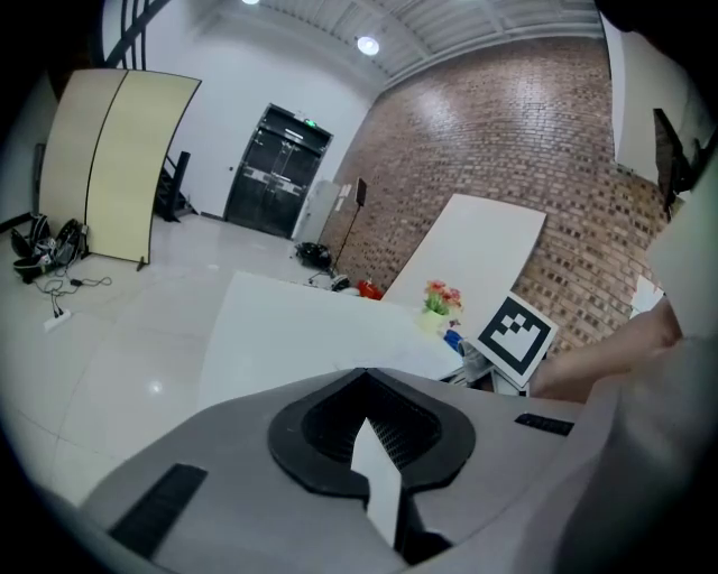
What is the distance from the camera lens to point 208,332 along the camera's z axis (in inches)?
37.01

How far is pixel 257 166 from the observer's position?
11.122 ft

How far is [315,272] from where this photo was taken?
3.090 m

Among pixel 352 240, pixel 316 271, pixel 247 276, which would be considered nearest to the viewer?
pixel 247 276

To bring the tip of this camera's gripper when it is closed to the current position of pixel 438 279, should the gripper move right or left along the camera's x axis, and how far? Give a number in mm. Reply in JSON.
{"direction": "right", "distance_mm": 602}

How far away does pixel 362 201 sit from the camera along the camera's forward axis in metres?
2.511

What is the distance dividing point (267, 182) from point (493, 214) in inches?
192.27

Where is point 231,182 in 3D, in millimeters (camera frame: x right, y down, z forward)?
(-3245, -2569, 3201)

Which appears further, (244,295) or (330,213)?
(330,213)

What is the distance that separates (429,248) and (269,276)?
6.582 feet

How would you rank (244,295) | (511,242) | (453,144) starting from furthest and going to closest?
(453,144) > (511,242) > (244,295)

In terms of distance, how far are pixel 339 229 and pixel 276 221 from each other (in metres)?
2.223

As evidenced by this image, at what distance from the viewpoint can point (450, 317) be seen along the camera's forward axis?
60.8 centimetres

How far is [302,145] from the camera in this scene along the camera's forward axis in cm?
361.0

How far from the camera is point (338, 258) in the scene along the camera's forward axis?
298.9cm

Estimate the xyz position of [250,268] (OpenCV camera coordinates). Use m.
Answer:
(-1.547, -0.234, 2.096)

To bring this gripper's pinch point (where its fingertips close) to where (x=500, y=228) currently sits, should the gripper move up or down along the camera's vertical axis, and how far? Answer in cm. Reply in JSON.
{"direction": "up", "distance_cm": 49.6}

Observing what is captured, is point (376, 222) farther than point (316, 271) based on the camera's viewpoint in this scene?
No

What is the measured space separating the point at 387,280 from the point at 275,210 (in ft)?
12.987

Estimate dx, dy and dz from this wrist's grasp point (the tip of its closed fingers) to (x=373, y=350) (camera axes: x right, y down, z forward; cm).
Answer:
(1.6, 9.4, 25.9)

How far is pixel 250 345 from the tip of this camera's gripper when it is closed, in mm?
228

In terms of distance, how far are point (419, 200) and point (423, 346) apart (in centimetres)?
194.2

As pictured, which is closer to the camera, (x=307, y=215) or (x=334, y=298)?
(x=334, y=298)

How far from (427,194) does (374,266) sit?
1.147 meters

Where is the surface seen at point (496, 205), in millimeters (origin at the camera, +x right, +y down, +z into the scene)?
(1120, -668, 1123)

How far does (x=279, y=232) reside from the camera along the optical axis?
4.482 m

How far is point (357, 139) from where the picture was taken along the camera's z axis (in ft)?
12.421
